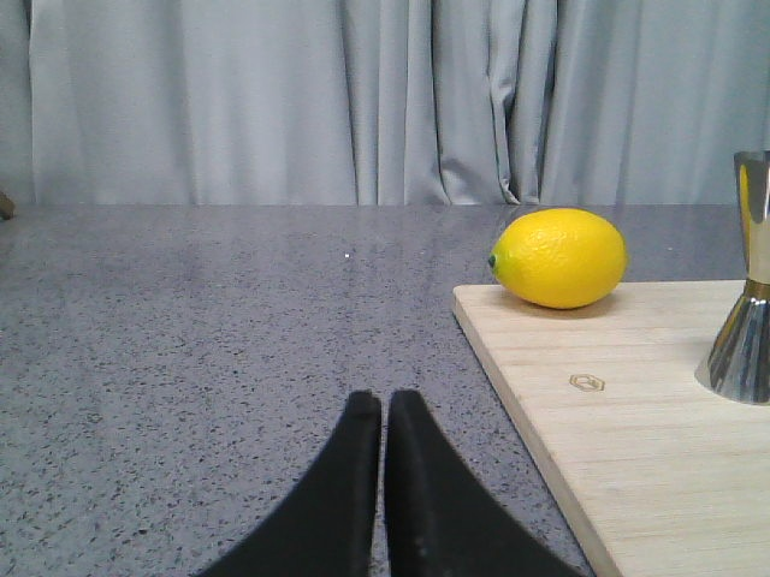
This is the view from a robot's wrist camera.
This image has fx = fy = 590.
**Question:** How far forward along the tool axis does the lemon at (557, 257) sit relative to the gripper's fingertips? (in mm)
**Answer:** Looking down the gripper's axis, the fingertips are behind the lemon at (557, 257) by 234 millimeters.

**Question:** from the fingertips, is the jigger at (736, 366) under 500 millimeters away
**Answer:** Yes

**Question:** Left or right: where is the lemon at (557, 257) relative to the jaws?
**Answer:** The side of the gripper that the lemon at (557, 257) is on is the right.

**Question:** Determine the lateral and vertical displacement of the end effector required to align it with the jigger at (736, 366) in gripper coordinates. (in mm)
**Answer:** The in-plane displacement from the gripper axis to the jigger at (736, 366) amounts to 172 millimeters to the right and 75 millimeters down.

